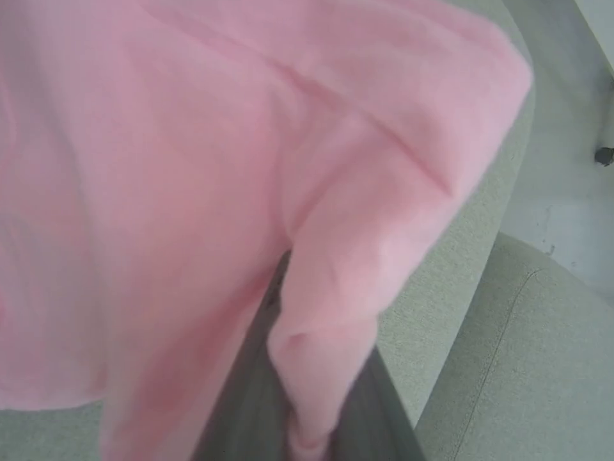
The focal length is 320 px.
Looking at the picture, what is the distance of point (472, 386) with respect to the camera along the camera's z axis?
32.1 cm

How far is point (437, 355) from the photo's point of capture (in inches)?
9.91

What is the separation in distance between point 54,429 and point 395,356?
0.198 metres

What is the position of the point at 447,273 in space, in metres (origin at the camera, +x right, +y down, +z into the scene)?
(0.108, 0.033, 0.246)

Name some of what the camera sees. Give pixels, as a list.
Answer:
- garment (110, 193)

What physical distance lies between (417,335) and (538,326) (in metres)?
0.210

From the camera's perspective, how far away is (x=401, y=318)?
0.226m

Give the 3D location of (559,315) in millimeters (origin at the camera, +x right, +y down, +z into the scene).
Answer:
(293, 99, 367)

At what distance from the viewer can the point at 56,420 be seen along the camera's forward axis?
0.410ft

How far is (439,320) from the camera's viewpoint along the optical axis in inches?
9.77

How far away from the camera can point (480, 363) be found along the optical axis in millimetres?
327

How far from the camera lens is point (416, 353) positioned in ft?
0.788

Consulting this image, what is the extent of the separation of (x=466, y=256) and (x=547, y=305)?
19.4 cm

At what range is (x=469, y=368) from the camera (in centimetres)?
32.5

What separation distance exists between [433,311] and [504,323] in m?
0.156
